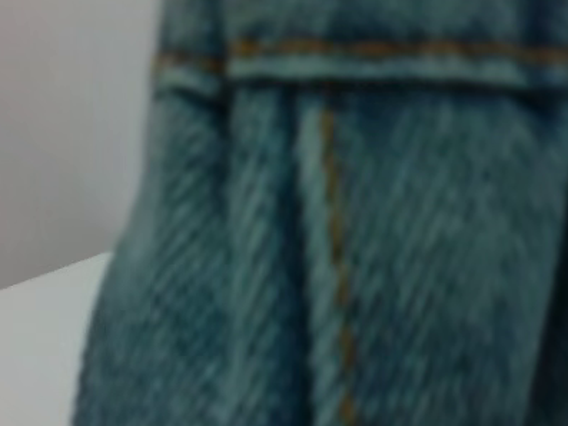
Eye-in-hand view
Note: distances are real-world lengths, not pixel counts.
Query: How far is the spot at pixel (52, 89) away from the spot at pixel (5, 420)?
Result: 0.302 meters
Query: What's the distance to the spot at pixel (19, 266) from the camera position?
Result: 0.826 meters
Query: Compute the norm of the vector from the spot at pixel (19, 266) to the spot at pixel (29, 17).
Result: 0.249 meters
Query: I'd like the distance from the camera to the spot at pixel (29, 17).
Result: 0.684 meters
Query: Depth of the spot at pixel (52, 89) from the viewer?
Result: 0.702 meters
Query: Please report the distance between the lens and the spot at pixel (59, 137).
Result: 0.725 meters
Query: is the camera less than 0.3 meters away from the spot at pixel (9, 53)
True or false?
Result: false
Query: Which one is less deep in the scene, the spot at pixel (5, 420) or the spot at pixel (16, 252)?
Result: the spot at pixel (5, 420)
